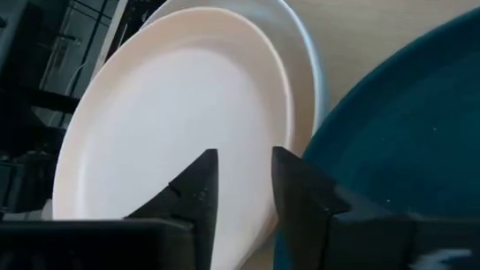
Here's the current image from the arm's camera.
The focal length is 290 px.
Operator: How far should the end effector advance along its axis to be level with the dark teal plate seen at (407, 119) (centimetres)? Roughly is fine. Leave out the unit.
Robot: 1
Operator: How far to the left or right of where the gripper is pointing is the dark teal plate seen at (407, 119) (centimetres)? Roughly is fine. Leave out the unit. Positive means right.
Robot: +7
